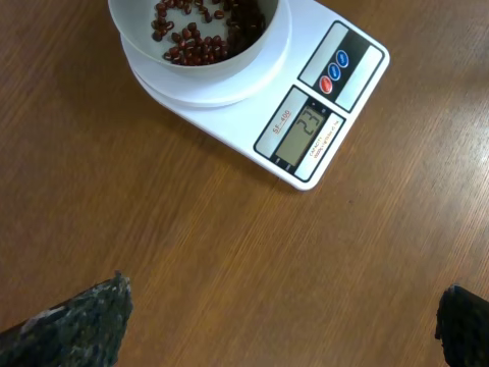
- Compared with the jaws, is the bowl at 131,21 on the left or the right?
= left
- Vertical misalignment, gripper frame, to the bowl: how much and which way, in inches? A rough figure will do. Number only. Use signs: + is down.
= -3
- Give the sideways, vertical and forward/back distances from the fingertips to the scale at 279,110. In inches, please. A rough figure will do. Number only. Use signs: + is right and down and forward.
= 0, 0, 8
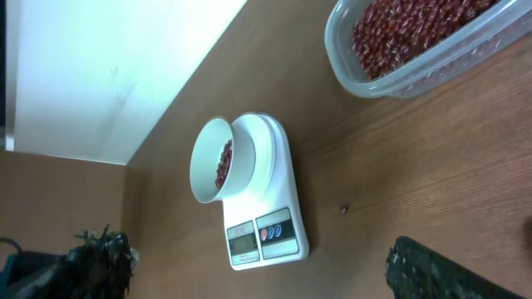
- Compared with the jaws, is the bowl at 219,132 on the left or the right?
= left
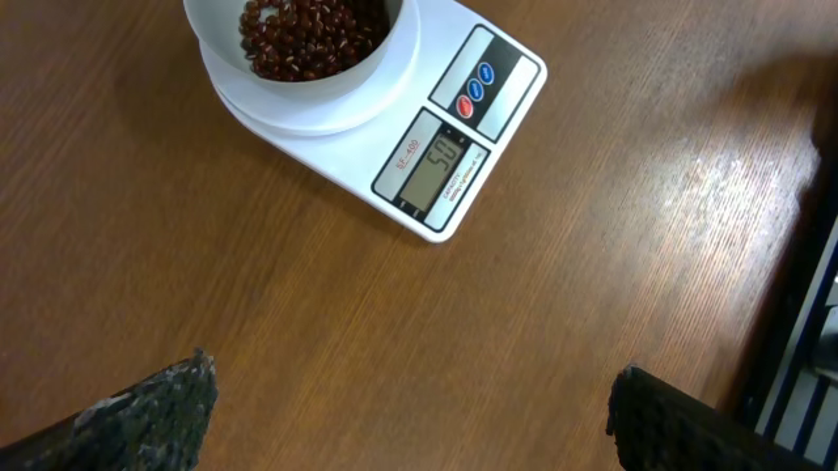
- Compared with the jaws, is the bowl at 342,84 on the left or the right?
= left
